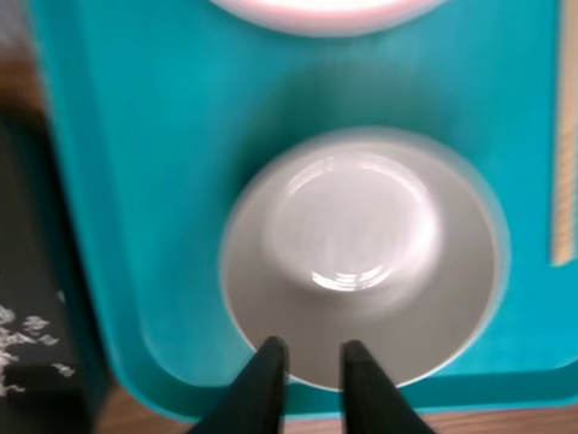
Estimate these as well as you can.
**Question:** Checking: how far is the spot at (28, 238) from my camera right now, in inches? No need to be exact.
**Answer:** 9

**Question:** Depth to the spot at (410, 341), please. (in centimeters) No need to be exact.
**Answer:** 19

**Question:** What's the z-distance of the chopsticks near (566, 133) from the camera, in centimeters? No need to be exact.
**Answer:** 19

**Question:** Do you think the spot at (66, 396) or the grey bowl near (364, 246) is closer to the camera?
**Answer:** grey bowl near (364, 246)

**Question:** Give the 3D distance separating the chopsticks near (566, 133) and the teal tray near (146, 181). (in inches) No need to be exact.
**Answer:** 9

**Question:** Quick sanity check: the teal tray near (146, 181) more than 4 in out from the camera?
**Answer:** yes

